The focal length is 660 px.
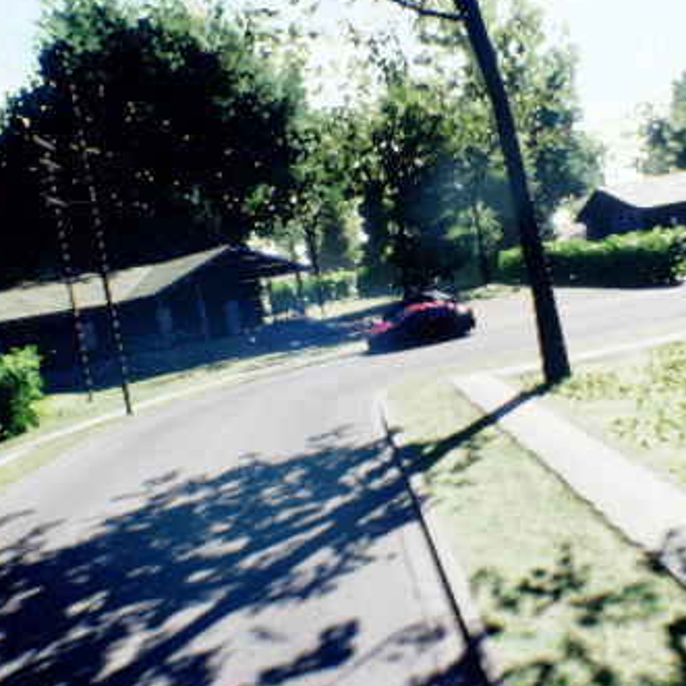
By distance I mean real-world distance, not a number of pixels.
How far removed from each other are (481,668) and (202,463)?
10.7 meters

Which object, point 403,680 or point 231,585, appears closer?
point 403,680

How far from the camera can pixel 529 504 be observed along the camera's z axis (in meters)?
9.16

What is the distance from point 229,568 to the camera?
9567 mm

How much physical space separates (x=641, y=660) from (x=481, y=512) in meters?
3.73

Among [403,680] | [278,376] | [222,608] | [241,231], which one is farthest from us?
[241,231]

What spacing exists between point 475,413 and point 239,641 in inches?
328

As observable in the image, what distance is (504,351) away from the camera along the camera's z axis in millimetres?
22998

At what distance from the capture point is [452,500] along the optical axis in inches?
391

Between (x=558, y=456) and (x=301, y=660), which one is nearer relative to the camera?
(x=301, y=660)

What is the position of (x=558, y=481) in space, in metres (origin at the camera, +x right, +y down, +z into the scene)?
(3.18, 1.99, 9.74)

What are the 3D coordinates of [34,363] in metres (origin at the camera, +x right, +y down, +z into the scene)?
(-11.58, 0.61, 26.62)

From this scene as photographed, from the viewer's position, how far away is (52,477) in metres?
17.5

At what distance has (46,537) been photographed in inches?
498

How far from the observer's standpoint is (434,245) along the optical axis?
66.9 meters

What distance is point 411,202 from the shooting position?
214 ft

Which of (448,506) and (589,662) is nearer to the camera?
(589,662)

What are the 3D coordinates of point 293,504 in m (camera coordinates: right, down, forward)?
(-0.78, 2.64, 11.63)

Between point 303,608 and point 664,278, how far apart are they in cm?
3227

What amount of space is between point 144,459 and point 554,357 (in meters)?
10.6

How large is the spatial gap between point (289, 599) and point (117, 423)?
16.5m

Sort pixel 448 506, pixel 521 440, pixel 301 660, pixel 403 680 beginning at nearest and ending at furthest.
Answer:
1. pixel 403 680
2. pixel 301 660
3. pixel 448 506
4. pixel 521 440

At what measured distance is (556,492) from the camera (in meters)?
9.37
